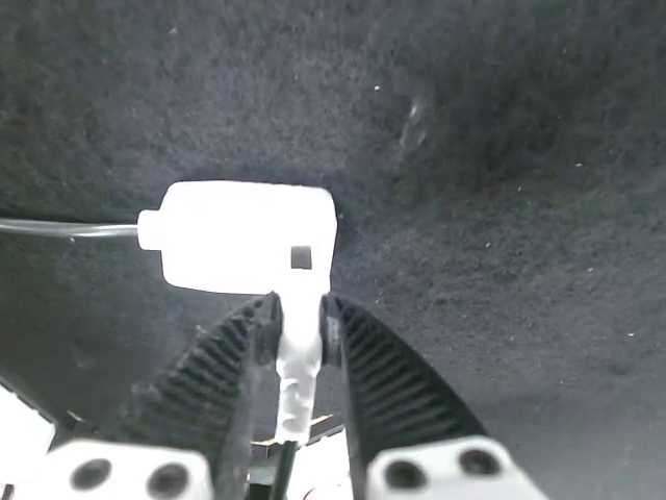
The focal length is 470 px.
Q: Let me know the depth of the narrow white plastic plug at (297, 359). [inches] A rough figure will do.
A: I'd estimate 5 inches.
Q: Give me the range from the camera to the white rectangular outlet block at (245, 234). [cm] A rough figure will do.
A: 14 centimetres, roughly.
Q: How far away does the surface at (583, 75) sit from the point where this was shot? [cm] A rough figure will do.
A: It's roughly 11 centimetres from the lens.
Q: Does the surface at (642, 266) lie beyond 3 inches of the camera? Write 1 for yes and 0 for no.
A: 1
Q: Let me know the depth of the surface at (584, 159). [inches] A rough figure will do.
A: Close to 5 inches.
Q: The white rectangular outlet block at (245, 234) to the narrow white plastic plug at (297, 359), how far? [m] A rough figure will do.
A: Roughly 0.04 metres.
